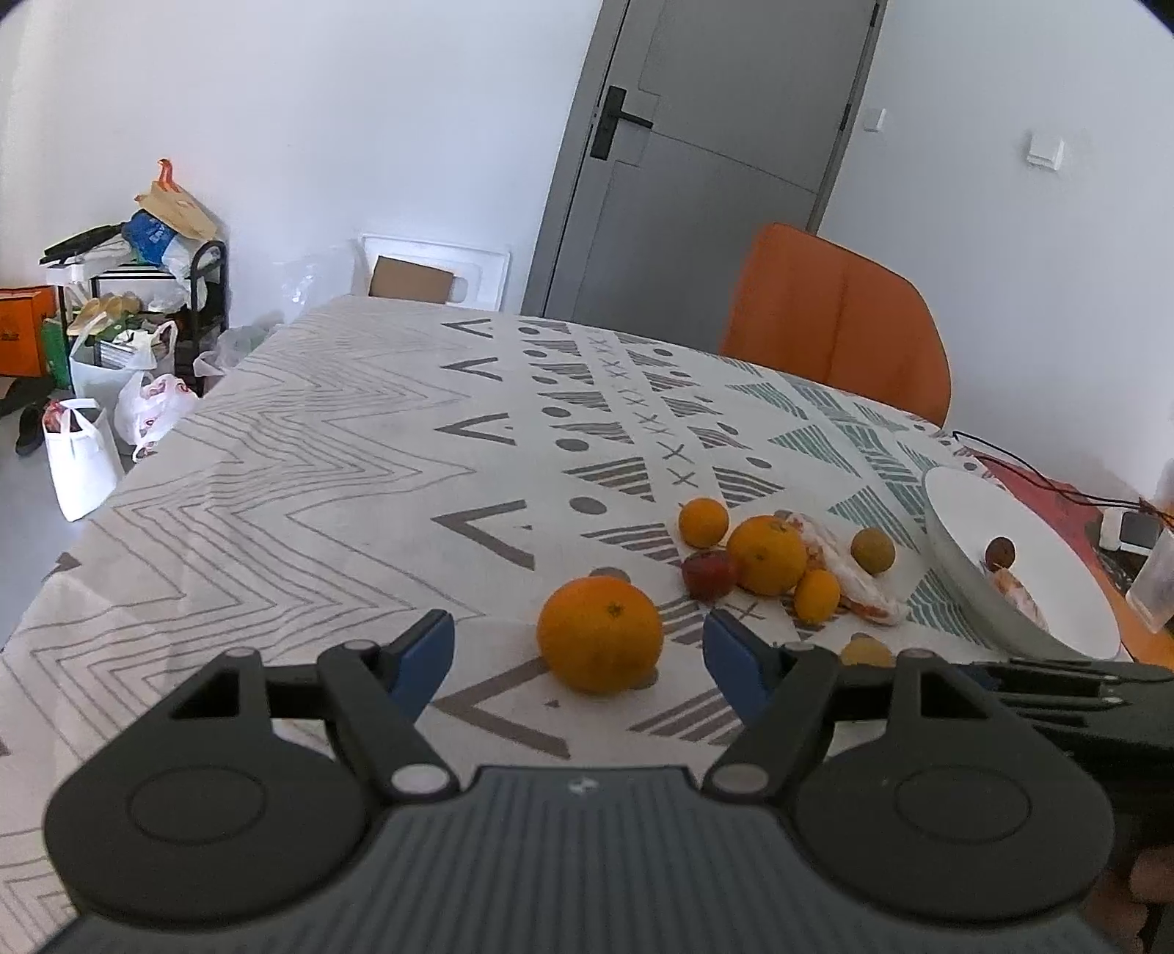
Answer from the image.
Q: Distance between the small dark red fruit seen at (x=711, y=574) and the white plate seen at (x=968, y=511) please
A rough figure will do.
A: 283 millimeters
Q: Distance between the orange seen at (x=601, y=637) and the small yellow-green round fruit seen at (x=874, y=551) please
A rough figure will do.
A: 196 millimeters
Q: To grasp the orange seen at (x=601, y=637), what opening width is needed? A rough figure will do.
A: 43 millimeters
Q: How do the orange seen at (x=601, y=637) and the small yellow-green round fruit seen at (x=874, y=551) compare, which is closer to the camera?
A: The orange
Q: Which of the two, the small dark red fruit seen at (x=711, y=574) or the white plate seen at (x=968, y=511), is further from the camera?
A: The white plate
